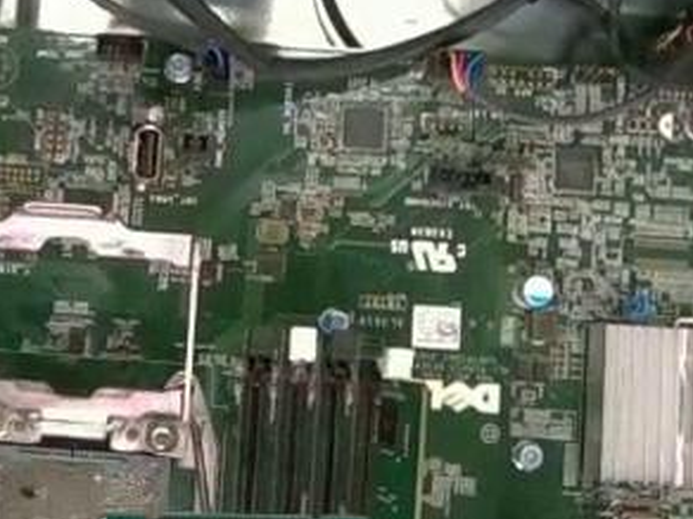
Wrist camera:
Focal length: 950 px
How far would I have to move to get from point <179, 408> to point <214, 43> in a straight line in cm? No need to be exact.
10 cm
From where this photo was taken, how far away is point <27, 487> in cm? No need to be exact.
24 cm
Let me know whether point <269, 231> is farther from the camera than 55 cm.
no
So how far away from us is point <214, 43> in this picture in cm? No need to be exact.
25 cm
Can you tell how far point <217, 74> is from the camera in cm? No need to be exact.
25 cm
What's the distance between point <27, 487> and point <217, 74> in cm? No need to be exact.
12 cm
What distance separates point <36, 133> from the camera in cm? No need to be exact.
25 cm
